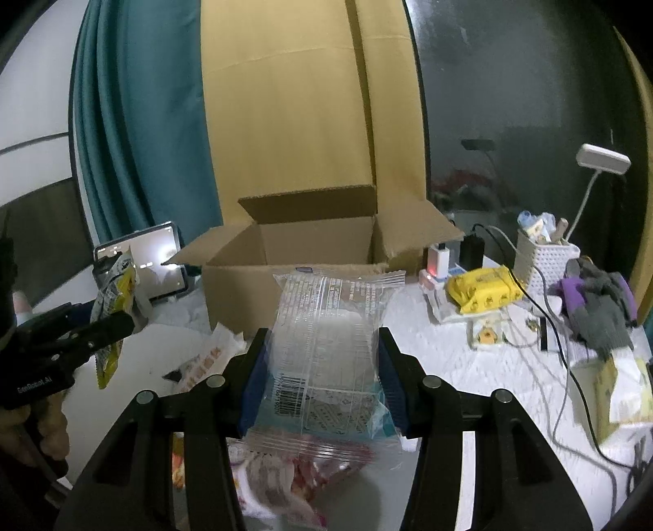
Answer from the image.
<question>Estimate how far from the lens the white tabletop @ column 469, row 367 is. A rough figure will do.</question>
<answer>27 cm</answer>
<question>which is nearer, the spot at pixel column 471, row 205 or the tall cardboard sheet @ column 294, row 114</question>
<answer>the tall cardboard sheet @ column 294, row 114</answer>
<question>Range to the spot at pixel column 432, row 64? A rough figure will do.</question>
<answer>43 cm</answer>
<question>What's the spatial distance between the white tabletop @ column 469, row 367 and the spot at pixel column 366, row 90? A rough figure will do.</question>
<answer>49 cm</answer>
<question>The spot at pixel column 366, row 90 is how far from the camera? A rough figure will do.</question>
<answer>38 cm</answer>
